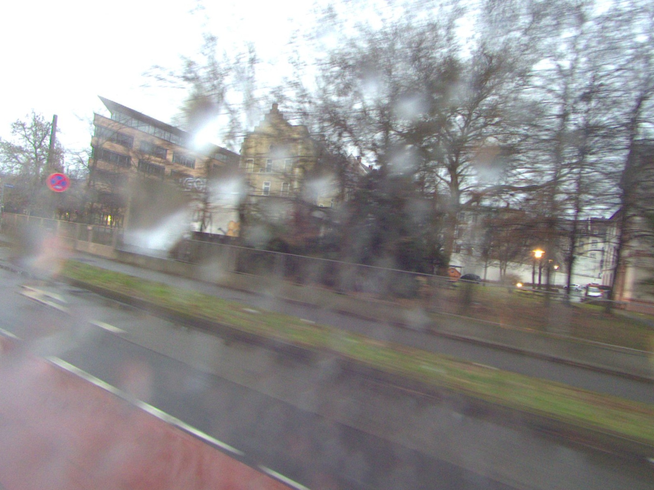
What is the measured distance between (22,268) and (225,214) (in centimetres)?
1981

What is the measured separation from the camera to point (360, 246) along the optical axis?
681 inches

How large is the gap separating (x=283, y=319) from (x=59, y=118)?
34.8 ft

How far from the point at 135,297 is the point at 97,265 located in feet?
25.7

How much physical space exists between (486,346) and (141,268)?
1297cm

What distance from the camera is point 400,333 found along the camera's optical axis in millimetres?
8663

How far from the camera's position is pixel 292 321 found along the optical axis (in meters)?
8.23

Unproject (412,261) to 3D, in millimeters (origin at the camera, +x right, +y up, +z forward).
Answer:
(3926, -741, 18526)

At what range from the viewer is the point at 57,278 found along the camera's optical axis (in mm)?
10856

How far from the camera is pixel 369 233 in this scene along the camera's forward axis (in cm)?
1799

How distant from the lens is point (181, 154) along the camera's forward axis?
1575cm

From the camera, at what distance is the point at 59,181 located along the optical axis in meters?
13.3

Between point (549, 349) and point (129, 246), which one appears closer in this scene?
point (549, 349)

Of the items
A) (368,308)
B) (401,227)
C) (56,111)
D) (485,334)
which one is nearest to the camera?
(485,334)

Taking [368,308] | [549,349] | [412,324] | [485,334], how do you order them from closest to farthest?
[549,349] < [485,334] < [412,324] < [368,308]

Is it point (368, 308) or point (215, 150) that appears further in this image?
point (215, 150)

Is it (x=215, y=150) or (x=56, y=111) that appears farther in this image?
(x=215, y=150)

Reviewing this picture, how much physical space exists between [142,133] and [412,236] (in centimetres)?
1183

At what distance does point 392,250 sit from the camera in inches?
632

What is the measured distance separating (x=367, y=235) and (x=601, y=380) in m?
15.0

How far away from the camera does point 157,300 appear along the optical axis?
881 cm

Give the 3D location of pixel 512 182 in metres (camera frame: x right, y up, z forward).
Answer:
(5.41, 1.74, 11.83)

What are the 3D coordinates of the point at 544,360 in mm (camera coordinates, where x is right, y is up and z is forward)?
(4139, -2128, 7631)
